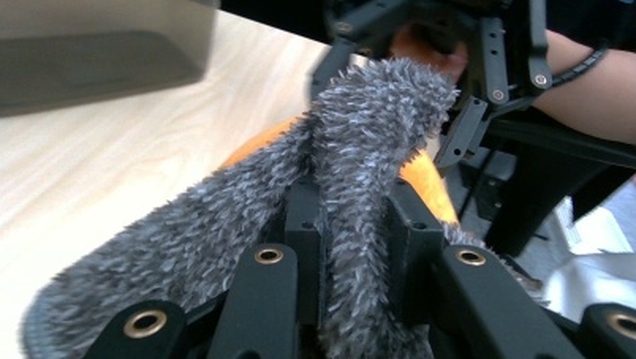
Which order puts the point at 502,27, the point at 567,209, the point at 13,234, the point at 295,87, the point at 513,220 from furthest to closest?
the point at 567,209 → the point at 513,220 → the point at 295,87 → the point at 13,234 → the point at 502,27

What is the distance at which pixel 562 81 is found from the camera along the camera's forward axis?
0.31 metres

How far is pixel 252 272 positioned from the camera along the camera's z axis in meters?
0.07

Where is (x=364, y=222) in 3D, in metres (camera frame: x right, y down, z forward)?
(0.011, 0.010, 0.083)

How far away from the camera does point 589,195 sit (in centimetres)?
112.0

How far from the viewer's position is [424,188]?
128 millimetres

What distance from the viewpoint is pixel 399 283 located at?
7.9 cm

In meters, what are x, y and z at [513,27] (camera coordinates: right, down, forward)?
(0.097, -0.075, 0.169)

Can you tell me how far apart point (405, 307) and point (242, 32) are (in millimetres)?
464

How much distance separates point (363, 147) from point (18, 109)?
294 mm

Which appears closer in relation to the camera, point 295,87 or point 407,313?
point 407,313

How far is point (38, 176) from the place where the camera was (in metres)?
0.23

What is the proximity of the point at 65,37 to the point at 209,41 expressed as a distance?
0.12 m

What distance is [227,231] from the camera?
0.09m

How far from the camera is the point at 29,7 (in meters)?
0.21

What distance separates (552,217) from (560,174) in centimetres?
118.8

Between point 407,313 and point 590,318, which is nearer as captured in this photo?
point 590,318

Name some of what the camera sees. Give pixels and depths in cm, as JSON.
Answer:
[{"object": "shaggy grey cloth", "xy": [355, 147], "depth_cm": 9.1}]
